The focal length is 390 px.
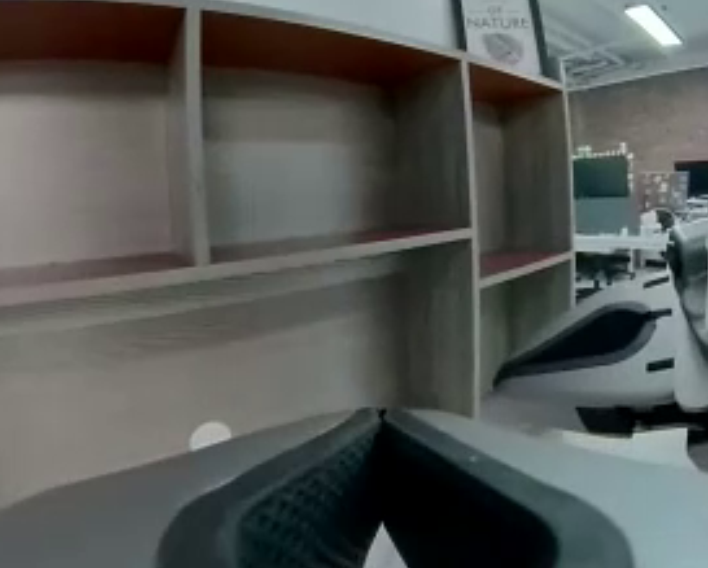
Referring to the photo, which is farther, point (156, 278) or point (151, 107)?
point (151, 107)

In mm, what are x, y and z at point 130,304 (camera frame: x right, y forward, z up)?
(-239, 398, -27)

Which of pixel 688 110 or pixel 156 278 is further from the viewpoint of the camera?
pixel 688 110

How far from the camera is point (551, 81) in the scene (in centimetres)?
54.2

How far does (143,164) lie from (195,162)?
0.494 ft

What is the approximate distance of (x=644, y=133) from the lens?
426.9 cm

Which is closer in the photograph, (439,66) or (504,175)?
(439,66)

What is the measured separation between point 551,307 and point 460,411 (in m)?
0.289

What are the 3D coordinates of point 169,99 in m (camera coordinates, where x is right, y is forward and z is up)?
(-0.191, 0.354, 0.182)

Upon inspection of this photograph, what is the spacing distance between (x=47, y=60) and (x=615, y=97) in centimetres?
617.6

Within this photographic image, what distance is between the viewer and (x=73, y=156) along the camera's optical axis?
1.152 ft

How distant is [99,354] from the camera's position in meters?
0.387

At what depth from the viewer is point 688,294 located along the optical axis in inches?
5.70

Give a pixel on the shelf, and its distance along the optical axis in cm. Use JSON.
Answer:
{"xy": [190, 118], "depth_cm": 28.0}

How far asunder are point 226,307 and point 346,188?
0.221 meters

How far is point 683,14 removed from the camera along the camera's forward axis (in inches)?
112.62

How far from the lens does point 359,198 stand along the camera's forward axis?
53.7 centimetres

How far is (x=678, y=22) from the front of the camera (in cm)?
305.1
